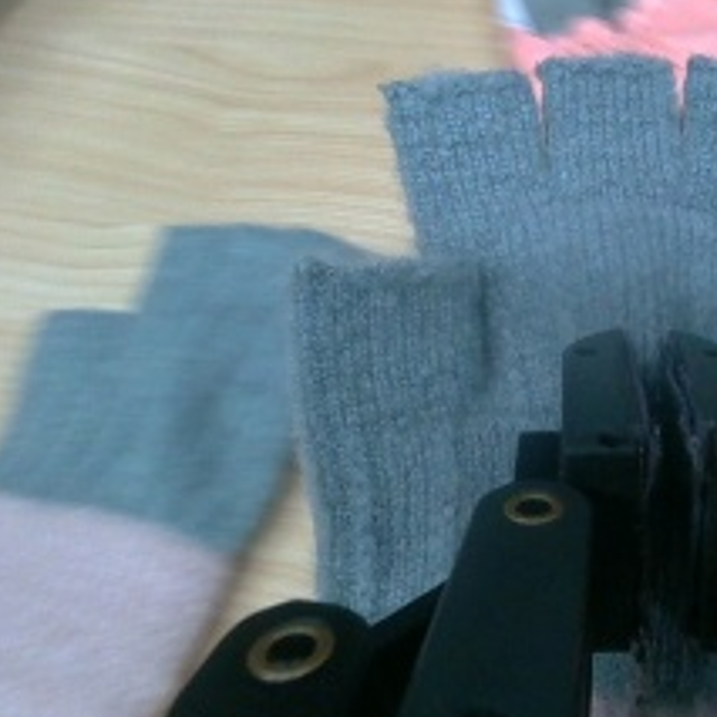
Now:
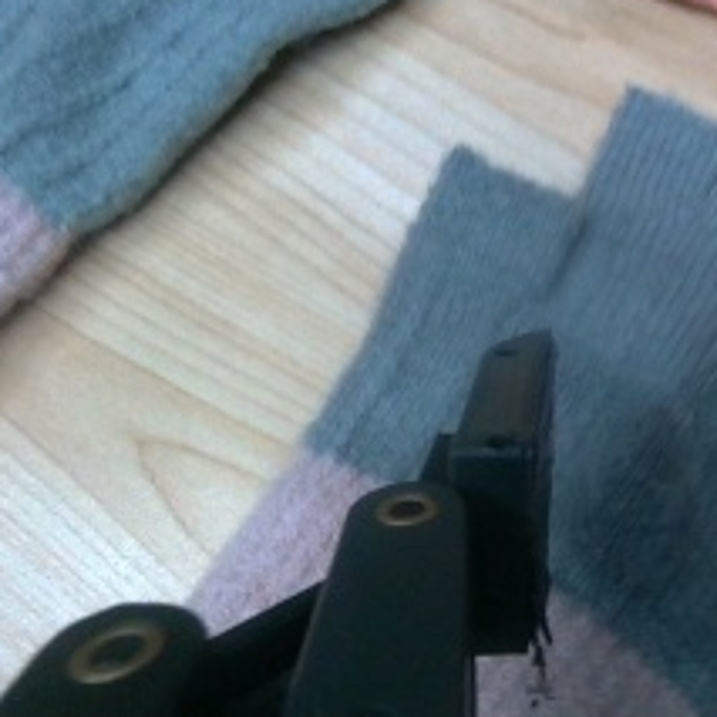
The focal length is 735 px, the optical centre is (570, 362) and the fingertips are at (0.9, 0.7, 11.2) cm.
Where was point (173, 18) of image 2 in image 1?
[251, 372]
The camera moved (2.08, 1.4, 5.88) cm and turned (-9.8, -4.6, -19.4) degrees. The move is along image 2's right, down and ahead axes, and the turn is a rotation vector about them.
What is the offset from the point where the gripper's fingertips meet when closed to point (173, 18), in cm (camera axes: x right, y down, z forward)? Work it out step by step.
In image 1: (251, 372)
Lens distortion: small
Without the rotation = (251, 372) rotated by (9.8, 4.6, 19.4) degrees = (347, 152)
Disparity in x = 347 - 173 = 174 px
Pixels from centre = 347 - 570 = -223 px
Depth = (focal length * move right - pixels from centre * move ahead) / disparity = (735 * 2.08 - (-223) * 5.88) / 174 = (1528.8 - (-1311.24)) / 174 = 2840.04 / 174 = 16.3 cm
Right of the camera = (x - centre x) * depth / focal length = (173 - 570) * 16.3 / 735 = -8.8 cm
Down from the camera = (y - centre y) * depth / focal length = (18 - 362) * 16.3 / 735 = -7.6 cm
From the fingertips = (right, down, depth) - fingertips = (-8.8, -7.6, 16.3) - (0.9, 0.7, 11.2) = (-9.7, -8.3, 5.1) cm
Would the fingertips close on that exact spot? no
